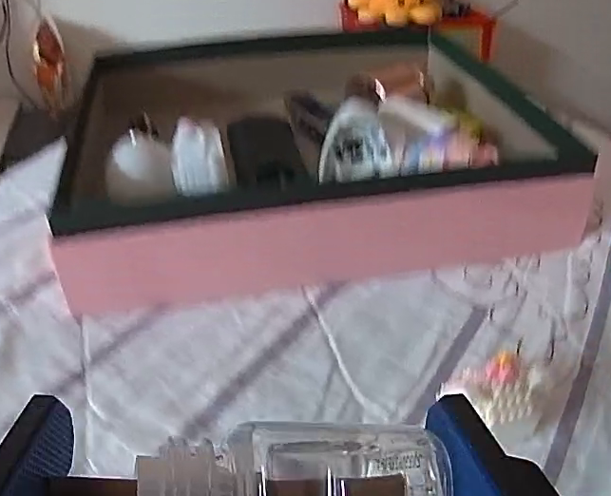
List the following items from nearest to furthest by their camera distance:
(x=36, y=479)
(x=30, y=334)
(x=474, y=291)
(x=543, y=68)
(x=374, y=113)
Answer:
(x=36, y=479)
(x=30, y=334)
(x=474, y=291)
(x=374, y=113)
(x=543, y=68)

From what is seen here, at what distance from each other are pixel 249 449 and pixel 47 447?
3.7 centimetres

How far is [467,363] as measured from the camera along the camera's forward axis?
0.814ft

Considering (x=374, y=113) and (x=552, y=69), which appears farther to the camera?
(x=552, y=69)

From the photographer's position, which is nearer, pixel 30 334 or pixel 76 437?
pixel 76 437

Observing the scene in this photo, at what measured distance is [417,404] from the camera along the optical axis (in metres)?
0.231

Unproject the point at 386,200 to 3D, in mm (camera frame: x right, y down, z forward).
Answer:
(37, -22, 269)

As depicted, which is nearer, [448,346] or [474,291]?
[448,346]

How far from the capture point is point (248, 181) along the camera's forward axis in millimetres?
341

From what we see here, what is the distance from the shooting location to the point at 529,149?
350 mm

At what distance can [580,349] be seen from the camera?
251 mm

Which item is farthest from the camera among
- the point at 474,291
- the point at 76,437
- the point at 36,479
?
the point at 474,291

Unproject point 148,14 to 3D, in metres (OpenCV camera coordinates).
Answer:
(-0.355, -0.545, 1.251)

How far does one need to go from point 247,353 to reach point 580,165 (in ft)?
0.646

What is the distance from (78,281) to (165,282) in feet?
0.136

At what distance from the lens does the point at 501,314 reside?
272 millimetres

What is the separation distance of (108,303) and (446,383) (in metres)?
0.160

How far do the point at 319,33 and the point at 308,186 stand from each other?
0.789 feet

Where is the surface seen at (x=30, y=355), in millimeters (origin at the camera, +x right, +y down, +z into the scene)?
(-126, 50, 246)

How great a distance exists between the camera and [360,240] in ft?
0.916

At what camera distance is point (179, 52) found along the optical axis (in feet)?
1.419

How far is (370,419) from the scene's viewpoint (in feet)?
0.749

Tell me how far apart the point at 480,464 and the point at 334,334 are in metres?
0.172
